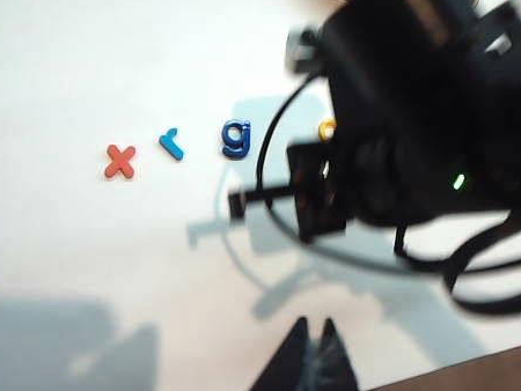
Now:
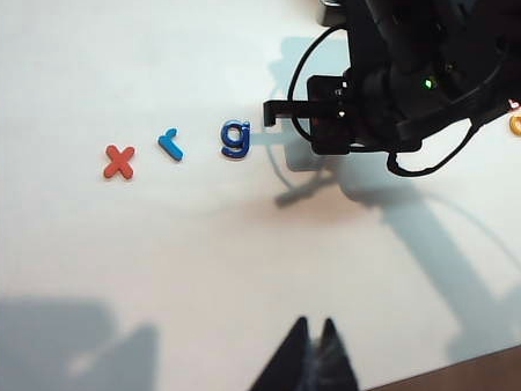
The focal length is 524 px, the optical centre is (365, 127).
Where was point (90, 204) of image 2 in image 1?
[91, 203]
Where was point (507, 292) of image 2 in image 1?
[509, 291]
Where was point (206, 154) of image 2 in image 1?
[207, 153]
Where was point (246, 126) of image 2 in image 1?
[246, 125]
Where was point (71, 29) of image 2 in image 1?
[71, 28]
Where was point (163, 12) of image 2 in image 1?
[164, 11]
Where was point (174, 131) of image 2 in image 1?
[174, 130]
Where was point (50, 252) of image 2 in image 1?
[50, 252]
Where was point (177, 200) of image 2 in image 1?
[178, 200]
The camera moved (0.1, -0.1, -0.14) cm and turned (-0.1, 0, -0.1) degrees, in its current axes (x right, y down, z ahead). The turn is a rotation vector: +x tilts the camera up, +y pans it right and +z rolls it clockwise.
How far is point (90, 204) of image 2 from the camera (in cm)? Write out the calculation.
Match in image 1: (91, 203)
Lens distortion: small
Without the rotation = (91, 203) rotated by (0.1, 0, 0.1) degrees = (91, 202)
Parallax in y = 202 - 204 = -2 px, too small to triangulate
Depth ≈ 37.5 cm
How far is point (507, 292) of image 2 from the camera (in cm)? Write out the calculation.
Match in image 1: (509, 291)
Lens distortion: small
Without the rotation = (509, 291) rotated by (0.1, 0, 0.1) degrees = (509, 290)
Parallax in x = 509 - 507 = 2 px, too small to triangulate
Depth ≈ 47.9 cm
